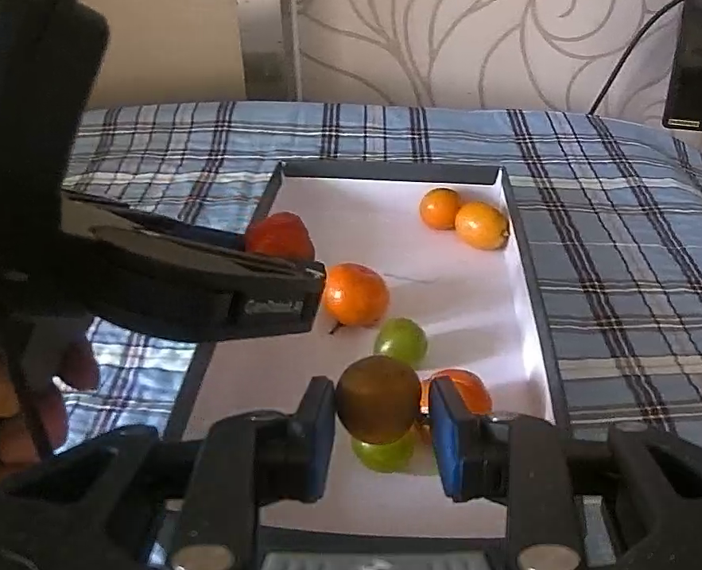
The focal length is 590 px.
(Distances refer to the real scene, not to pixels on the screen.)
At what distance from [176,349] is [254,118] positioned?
301 mm

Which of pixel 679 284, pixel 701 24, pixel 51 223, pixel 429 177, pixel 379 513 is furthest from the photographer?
pixel 701 24

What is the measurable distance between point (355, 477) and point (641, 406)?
157mm

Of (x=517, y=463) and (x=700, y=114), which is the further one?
(x=700, y=114)

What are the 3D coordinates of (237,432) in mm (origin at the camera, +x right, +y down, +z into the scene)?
(-18, 23, 89)

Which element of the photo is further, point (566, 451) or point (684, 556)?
point (566, 451)

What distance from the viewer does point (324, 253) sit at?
413 millimetres

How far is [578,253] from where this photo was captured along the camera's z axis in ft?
1.338

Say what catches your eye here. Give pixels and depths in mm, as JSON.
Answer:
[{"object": "green fruit", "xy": [399, 339], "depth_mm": 310}, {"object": "red fruit", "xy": [282, 236], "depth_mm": 269}, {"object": "small brown fruit", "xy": [377, 397], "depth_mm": 139}]

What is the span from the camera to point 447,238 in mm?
420

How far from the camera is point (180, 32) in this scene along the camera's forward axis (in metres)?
0.629

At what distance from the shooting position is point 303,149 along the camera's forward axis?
54.2cm

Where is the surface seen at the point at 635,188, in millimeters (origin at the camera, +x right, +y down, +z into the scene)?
(249, -83, 470)

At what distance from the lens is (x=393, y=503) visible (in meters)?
0.257

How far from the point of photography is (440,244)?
0.416m

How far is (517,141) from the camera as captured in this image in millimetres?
541

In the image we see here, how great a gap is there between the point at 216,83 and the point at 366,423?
61.8cm

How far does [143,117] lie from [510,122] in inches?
14.90
